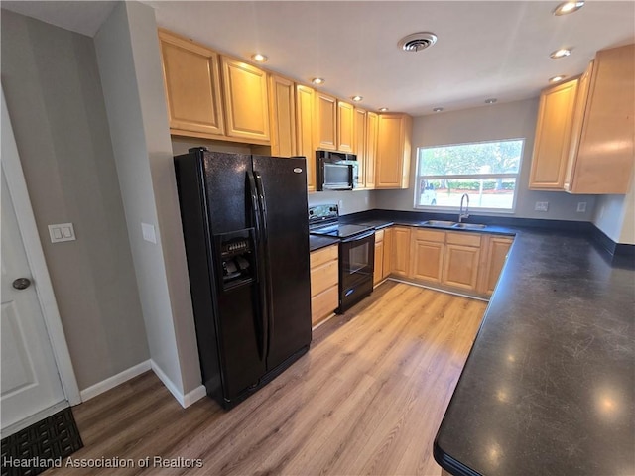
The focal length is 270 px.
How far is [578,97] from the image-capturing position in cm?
233

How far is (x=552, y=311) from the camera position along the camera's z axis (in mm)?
1184

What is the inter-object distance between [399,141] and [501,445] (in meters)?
3.61

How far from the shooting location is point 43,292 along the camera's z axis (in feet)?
5.32

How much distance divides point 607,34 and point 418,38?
120 cm

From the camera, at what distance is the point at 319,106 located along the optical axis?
8.79ft

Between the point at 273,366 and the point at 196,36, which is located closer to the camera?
the point at 196,36

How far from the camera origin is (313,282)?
247cm

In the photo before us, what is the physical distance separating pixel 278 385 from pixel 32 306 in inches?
64.6

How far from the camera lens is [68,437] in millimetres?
1571

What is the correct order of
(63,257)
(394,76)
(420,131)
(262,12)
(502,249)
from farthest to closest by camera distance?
(420,131), (502,249), (394,76), (63,257), (262,12)

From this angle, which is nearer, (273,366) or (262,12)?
(262,12)

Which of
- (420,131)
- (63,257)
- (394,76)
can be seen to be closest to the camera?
(63,257)

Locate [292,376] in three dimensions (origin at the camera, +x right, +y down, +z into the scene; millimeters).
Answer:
(-196, 1071, 2053)

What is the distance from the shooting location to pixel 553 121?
261 cm

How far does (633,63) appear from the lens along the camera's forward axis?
6.04 feet

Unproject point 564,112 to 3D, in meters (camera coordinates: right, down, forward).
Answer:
(2.34, -1.19, 2.51)

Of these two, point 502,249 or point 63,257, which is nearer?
point 63,257

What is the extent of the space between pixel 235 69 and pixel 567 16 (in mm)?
2033

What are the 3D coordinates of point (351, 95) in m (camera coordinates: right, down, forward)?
(0.37, -1.52, 2.84)

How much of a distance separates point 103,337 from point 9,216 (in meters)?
0.95

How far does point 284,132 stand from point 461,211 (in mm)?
2630

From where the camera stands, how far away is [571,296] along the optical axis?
1347 mm
